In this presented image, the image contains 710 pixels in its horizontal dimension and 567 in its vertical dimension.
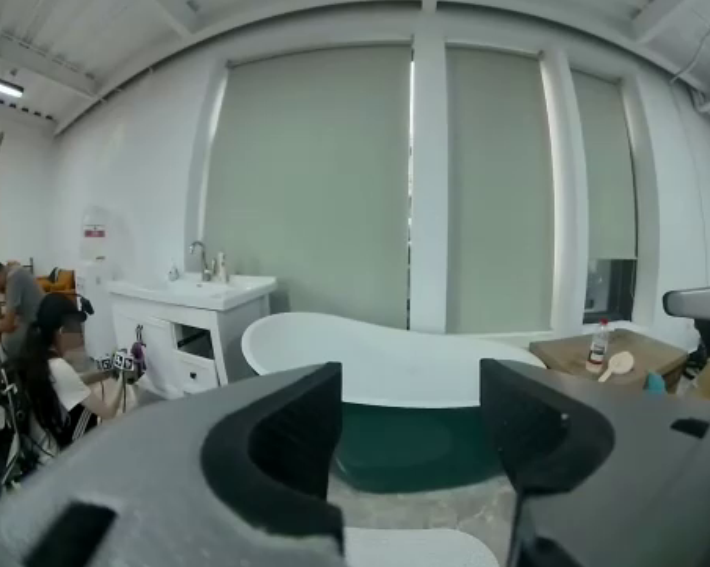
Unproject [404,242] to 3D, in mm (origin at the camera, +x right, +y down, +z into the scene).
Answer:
(297, -248, 1405)

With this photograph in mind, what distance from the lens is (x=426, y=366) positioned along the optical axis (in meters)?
1.223

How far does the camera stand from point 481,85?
1.121m

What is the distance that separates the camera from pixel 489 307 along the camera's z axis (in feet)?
4.530

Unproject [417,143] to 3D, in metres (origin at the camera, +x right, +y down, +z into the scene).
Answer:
(0.335, -0.813, 1.193)

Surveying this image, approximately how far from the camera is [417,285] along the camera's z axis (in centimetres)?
130.6

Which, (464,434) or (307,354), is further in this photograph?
(307,354)

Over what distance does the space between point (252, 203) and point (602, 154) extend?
103.01 inches

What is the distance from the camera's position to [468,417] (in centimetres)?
67.5

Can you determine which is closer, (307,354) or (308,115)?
(307,354)

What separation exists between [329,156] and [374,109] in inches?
17.29

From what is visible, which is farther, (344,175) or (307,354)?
(344,175)

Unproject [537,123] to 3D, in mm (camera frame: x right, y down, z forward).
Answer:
(1214, -1094, 1077)

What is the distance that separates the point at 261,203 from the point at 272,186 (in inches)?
5.54

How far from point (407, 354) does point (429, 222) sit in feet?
2.440

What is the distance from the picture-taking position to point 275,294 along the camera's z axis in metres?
1.652

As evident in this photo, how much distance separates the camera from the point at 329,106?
1.371m

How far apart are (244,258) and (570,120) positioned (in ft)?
7.890

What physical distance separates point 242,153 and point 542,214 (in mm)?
2166

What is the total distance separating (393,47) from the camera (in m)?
1.192

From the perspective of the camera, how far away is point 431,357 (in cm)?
122.3
